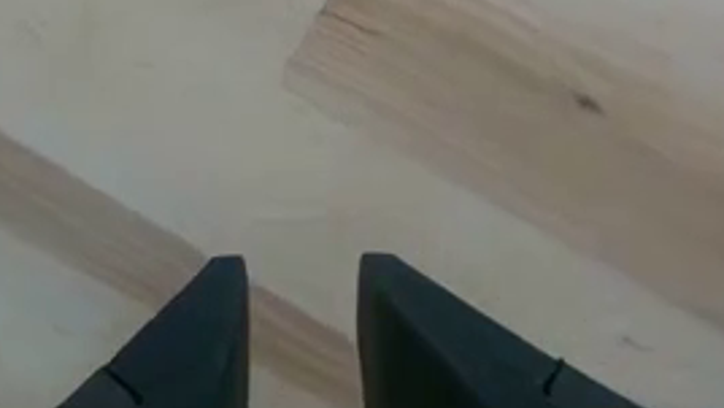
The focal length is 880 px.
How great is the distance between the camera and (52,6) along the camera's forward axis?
0.215 m

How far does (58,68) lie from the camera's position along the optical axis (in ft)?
0.702

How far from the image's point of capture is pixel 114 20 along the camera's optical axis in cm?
21.6

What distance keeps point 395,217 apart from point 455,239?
15 mm

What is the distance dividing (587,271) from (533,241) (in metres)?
0.014

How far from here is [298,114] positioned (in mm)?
217

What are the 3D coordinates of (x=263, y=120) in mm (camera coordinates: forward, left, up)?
(216, 25, 21)

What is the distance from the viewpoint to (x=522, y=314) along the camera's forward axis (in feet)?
0.708

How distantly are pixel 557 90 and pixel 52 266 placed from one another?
13.1 centimetres

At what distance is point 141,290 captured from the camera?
0.210 meters

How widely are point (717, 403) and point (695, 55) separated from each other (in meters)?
0.082

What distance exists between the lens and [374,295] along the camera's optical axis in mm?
105

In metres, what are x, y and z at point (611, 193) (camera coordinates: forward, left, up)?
(0.220, -0.058, 0.003)

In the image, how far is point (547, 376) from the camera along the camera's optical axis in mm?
78

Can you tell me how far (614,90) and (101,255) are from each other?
131 mm

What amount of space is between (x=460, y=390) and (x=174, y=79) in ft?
0.514

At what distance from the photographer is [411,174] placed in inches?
8.55

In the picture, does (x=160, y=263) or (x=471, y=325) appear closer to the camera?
(x=471, y=325)

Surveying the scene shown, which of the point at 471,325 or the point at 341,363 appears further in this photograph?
the point at 341,363

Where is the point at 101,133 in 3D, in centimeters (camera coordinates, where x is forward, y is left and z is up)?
(21.3, 6.5, 1.8)
